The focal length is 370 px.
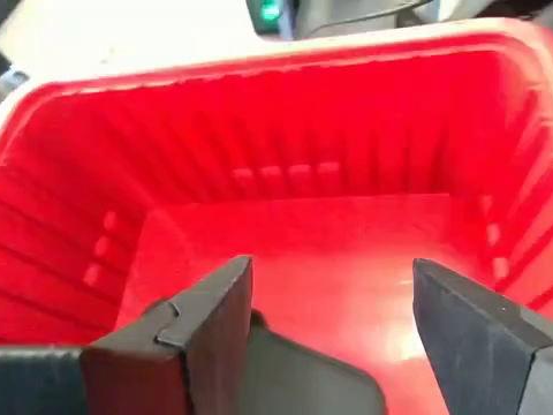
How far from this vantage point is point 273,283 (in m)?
0.400

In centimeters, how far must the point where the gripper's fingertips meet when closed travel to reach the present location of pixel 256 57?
23.7

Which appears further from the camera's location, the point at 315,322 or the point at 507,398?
the point at 315,322

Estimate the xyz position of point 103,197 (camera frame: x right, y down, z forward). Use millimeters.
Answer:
(-188, -11, 421)

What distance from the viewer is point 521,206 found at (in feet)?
0.850

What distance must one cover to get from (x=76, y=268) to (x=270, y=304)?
19.4cm

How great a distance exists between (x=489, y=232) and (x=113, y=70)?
0.365m

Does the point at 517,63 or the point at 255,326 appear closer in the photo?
the point at 517,63

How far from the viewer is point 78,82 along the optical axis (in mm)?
343

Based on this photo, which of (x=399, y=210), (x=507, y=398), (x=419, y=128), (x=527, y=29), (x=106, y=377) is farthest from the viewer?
(x=399, y=210)

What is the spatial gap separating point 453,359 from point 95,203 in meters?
0.405

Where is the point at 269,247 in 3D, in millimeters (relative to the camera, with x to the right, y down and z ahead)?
(-8, 45, 422)

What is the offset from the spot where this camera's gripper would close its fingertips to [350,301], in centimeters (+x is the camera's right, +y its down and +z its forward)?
(5.6, 7.4, 26.1)

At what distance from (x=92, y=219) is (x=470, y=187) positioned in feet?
1.287

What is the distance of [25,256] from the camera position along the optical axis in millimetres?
331

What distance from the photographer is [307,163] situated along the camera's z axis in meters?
0.386

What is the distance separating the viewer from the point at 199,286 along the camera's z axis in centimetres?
8.5

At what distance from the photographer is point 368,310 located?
36.0cm

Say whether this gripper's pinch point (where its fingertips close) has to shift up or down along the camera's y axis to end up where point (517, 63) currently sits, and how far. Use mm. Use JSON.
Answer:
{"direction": "up", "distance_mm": 120}

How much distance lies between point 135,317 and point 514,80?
42.0 cm

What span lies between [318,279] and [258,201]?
0.124m

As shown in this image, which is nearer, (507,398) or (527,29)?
(507,398)

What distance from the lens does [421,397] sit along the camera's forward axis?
312mm

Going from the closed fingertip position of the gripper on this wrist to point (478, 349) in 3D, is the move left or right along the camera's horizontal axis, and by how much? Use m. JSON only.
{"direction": "right", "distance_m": 0.021}

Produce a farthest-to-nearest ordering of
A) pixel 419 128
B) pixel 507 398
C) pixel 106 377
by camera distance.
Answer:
pixel 419 128 → pixel 507 398 → pixel 106 377

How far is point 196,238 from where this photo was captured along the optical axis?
0.451 m

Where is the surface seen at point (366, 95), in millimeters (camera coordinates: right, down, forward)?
(75, -93, 303)
